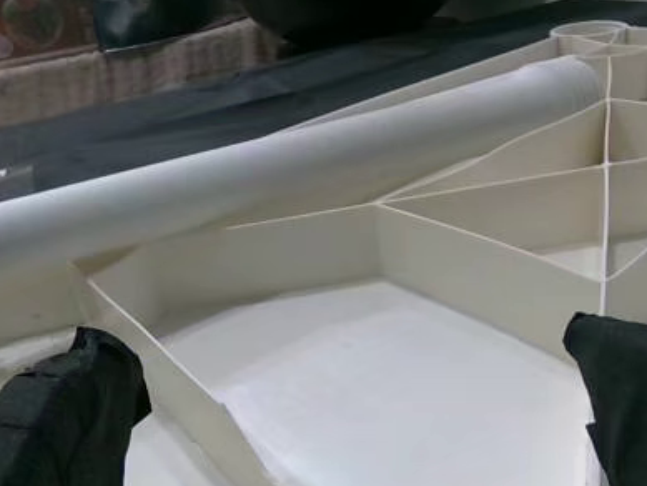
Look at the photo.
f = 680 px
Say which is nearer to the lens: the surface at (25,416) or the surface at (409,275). The surface at (25,416)
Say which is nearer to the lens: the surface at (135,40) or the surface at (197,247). The surface at (197,247)
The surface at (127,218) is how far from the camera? 0.259 m
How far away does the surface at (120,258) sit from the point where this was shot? 0.264 m
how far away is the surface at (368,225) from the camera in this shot 0.279 m
